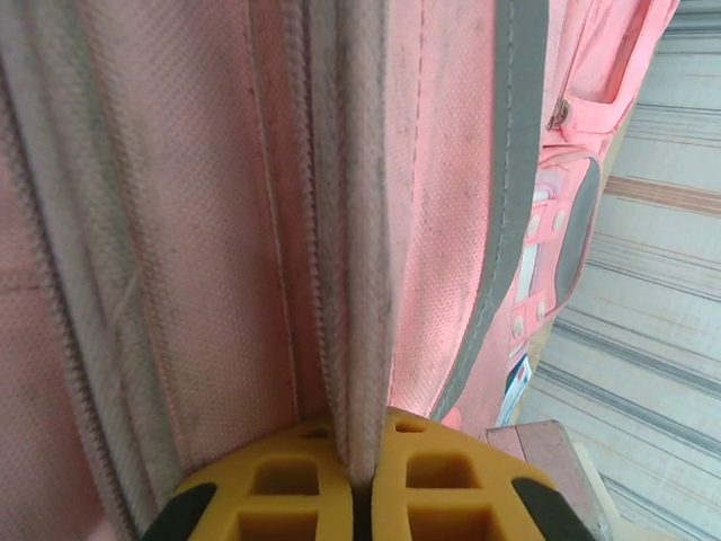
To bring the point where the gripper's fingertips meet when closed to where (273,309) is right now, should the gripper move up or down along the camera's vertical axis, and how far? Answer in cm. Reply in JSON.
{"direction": "up", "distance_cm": 2.8}

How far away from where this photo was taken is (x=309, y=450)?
73 mm

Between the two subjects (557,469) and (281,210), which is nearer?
(281,210)

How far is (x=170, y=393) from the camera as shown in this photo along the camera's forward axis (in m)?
0.065

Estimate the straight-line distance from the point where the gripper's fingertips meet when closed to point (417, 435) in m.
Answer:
0.022

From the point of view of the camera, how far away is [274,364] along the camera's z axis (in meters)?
0.074

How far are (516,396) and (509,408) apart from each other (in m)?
0.019

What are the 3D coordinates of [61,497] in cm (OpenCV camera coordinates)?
(-4.4, 3.4, 6.4)

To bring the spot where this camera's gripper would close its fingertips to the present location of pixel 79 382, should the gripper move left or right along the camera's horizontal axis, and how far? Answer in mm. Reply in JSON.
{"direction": "left", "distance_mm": 38}

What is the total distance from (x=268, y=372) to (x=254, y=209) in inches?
1.09

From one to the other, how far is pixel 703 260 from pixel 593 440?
29.2cm

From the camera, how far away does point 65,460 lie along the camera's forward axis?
0.207ft

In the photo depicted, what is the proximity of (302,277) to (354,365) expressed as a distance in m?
0.016

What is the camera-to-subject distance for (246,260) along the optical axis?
0.066m

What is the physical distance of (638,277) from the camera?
2.014 ft

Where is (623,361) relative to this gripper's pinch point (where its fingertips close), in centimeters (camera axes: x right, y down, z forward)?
(38.0, 9.9, 52.6)

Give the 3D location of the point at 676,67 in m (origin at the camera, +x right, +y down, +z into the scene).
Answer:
(0.441, -0.276, 0.598)

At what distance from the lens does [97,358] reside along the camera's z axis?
59 mm

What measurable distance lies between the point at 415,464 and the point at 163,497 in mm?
40

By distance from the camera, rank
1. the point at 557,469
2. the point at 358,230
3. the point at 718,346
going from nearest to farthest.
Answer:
1. the point at 358,230
2. the point at 557,469
3. the point at 718,346

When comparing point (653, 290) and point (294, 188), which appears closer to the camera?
point (294, 188)

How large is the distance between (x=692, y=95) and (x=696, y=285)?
0.840 ft

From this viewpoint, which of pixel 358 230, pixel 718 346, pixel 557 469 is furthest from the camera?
pixel 718 346

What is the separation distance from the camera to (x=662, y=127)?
604 millimetres

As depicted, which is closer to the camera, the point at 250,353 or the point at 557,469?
the point at 250,353

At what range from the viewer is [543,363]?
2.254ft

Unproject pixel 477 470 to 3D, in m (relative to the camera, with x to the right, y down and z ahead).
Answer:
(0.018, 0.030, 0.065)
